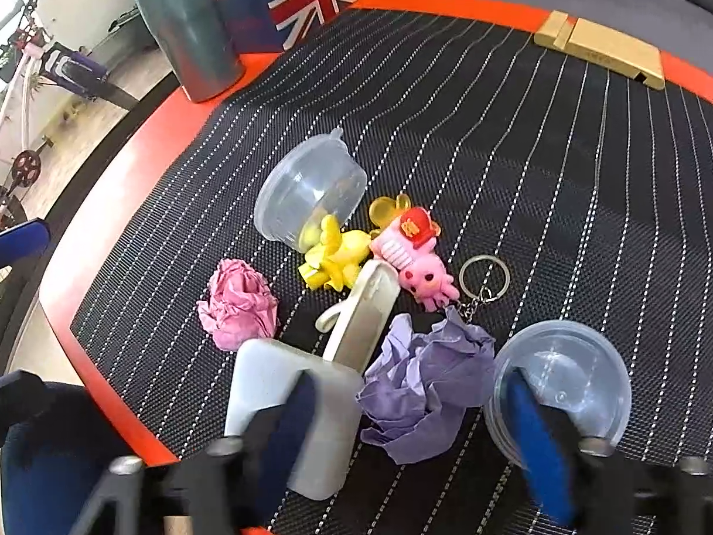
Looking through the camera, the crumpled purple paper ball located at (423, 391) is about 10.3 centimetres away.
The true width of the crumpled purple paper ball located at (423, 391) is 3.4 centimetres.
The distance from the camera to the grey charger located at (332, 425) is 12.3 centimetres.
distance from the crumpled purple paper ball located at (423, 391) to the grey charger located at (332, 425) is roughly 4.3 centimetres
